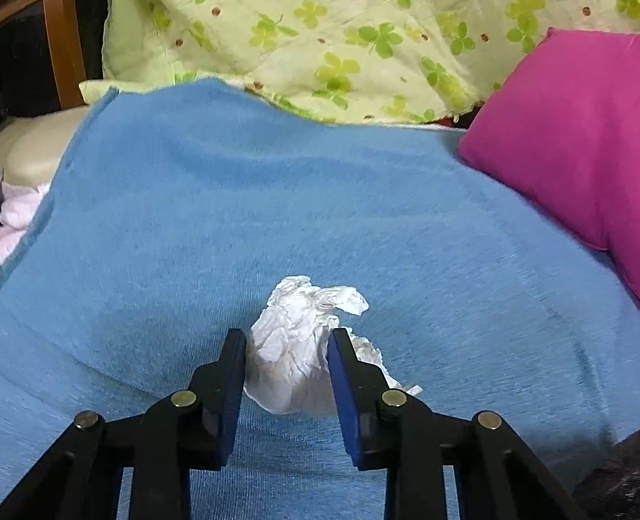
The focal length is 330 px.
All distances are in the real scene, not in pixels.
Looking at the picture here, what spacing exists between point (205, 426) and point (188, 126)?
381 millimetres

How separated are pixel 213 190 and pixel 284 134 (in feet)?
0.484

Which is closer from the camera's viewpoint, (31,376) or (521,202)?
(31,376)

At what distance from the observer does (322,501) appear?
0.402 feet

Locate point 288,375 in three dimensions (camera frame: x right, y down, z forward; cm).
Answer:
(-1.1, 4.1, 10.9)

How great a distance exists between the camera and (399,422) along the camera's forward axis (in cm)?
7.1

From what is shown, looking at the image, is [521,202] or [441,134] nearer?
[521,202]

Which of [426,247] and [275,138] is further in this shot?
[275,138]

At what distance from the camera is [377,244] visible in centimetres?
26.0

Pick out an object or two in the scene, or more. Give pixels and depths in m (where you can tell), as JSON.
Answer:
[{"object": "bag", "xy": [638, 489]}, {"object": "crumpled white tissue", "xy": [300, 347], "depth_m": 0.110}, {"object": "blue blanket", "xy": [232, 210], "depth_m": 0.294}, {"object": "wooden cabinet", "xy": [26, 25]}, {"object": "magenta pillow", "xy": [601, 157]}]

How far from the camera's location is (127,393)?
0.503 feet

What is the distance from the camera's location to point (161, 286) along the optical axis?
0.716ft

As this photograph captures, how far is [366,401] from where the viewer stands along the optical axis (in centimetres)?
7.8

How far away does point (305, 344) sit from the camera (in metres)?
0.111

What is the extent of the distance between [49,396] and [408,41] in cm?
83.4

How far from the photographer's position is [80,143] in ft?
1.086

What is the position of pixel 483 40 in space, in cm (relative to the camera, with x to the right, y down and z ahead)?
(38.1, -47.8, 53.0)

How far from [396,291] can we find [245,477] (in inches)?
6.10
